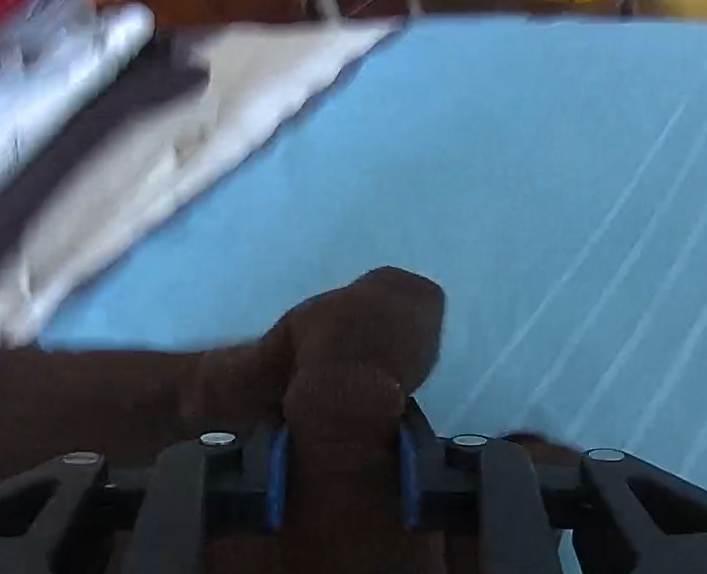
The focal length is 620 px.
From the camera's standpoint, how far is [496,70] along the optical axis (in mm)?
494

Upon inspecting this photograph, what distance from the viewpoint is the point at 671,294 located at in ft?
0.90

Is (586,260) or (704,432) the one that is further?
(586,260)

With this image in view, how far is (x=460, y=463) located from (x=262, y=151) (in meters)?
0.48

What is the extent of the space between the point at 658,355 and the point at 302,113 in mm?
414

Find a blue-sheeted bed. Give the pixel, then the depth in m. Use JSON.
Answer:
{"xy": [599, 195], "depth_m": 0.343}

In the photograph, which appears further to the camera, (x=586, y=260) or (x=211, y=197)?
(x=211, y=197)

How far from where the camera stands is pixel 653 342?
259mm

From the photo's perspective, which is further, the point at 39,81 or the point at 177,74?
the point at 177,74

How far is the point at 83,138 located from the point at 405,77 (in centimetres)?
29.0

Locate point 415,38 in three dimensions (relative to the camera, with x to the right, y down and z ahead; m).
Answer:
(0.065, -0.257, 0.609)

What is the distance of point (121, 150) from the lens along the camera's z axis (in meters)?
0.51

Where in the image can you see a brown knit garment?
(348, 354)

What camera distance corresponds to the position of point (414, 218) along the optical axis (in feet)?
1.29

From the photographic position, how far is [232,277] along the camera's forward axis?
1.376ft

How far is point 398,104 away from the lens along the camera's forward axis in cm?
51.1

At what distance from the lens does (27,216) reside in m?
0.45

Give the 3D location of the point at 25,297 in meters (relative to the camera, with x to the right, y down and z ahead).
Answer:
(-0.263, 0.009, 0.454)

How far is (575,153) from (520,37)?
0.685 feet
